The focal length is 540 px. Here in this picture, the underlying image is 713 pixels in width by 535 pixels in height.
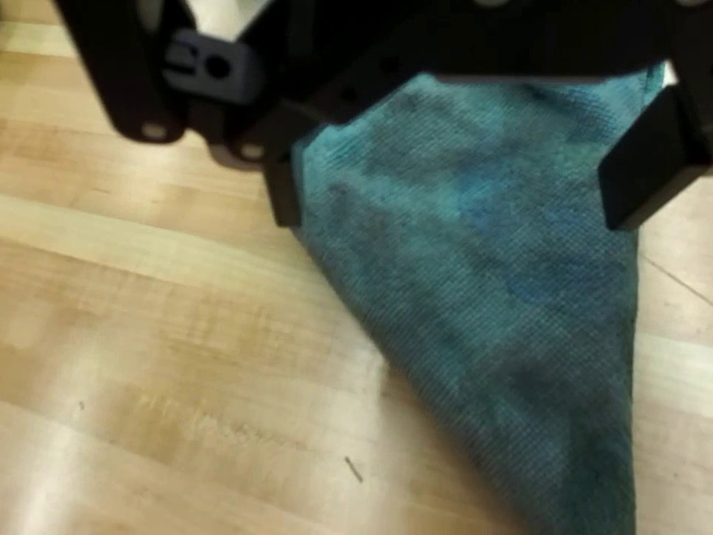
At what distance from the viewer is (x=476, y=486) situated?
18.3 centimetres

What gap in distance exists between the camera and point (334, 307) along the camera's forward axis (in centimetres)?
21.1

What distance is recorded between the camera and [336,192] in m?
0.20

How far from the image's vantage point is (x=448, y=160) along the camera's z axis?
19.8cm
